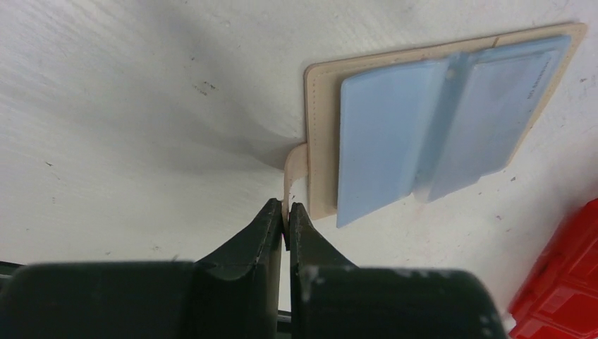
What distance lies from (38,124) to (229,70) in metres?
0.08

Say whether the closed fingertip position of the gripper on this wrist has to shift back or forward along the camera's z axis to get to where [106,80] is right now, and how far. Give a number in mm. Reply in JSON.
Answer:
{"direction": "back", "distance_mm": 34}

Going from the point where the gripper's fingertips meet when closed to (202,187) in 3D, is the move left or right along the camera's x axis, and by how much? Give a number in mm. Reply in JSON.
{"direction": "left", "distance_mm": 45}

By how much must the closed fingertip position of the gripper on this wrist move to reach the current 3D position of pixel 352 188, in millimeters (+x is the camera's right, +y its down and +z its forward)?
(37, -8, 28)

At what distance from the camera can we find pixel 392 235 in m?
0.25

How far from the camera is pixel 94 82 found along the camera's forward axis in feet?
0.38

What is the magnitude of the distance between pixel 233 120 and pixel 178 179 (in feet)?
0.14

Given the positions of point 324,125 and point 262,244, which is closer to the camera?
point 262,244

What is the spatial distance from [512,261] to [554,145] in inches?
8.30

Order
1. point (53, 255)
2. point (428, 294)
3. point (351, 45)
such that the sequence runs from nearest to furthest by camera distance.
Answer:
point (428, 294) → point (351, 45) → point (53, 255)

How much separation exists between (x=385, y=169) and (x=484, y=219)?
17.0cm

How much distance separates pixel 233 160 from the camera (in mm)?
157

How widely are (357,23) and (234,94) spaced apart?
0.203ft

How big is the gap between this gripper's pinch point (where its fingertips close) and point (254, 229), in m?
0.05

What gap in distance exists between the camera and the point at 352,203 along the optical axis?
0.18 meters

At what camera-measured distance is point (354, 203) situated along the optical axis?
186 millimetres

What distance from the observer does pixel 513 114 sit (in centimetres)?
18.3

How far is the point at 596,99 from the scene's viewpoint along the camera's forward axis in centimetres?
21.9

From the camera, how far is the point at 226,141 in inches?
5.85

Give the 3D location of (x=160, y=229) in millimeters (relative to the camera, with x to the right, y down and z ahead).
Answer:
(-78, 32, 172)

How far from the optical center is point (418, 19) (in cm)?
13.8

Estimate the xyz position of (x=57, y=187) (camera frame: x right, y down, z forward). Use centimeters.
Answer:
(-11.0, 0.6, 13.8)

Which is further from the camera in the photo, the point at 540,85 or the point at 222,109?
the point at 540,85

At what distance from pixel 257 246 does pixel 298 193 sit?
99mm

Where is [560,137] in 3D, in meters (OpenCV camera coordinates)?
(0.206, -0.028, 0.236)

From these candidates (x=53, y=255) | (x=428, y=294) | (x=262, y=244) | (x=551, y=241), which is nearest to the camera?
(x=428, y=294)
